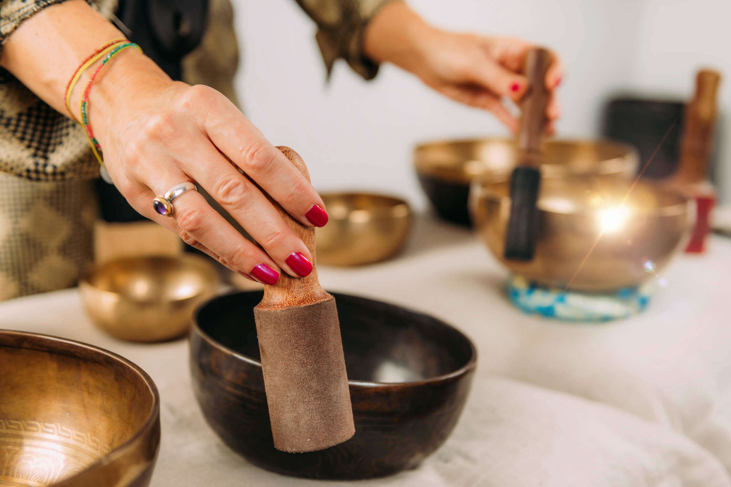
| point (173, 142) depth (cm) | 46 |
| the silver ring at pixel (170, 197) observed depth (cm) | 46 |
| depth at the beaded bracelet at pixel (87, 93) (cm) | 51 |
| nearest pick (the large brass singing bowl at pixel (588, 230), the suede wrapped mallet at pixel (302, 355)) | suede wrapped mallet |
| camera depth of the dark brown singing bowl at pixel (381, 385) (cm) | 48 |
